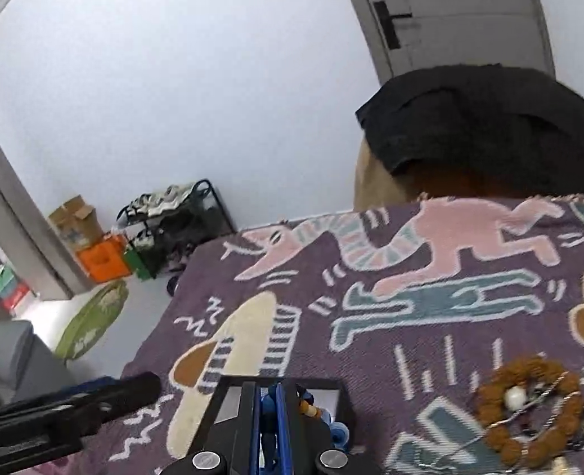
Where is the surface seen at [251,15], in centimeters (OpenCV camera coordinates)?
(-15.7, -104.4, 136.6)

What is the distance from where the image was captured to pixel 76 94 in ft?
5.57

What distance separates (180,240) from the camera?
1922 mm

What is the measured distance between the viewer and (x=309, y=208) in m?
1.91

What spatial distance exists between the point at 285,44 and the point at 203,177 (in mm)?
875

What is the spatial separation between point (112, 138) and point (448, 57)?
1848 mm

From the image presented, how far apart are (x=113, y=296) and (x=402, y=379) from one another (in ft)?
7.74

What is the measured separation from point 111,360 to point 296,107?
1.61 metres

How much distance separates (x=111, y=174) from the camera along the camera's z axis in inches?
78.88

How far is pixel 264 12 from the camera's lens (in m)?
1.35

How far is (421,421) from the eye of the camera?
0.745ft

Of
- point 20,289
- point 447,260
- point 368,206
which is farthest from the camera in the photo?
point 20,289

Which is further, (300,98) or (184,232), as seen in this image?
(184,232)

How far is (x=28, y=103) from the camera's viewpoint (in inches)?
68.85

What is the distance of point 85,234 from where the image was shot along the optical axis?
217.9 cm

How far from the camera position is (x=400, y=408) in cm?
24.4

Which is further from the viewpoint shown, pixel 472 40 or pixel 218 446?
pixel 472 40

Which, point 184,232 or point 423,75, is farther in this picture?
point 184,232

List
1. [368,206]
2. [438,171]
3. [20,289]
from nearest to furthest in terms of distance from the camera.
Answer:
[438,171], [368,206], [20,289]

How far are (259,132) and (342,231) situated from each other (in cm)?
136.0

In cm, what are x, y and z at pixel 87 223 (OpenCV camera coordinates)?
(-144.2, -15.7, 217.3)

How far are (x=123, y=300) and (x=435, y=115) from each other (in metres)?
2.15

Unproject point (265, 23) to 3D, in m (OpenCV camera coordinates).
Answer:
(-0.096, -0.996, 1.382)
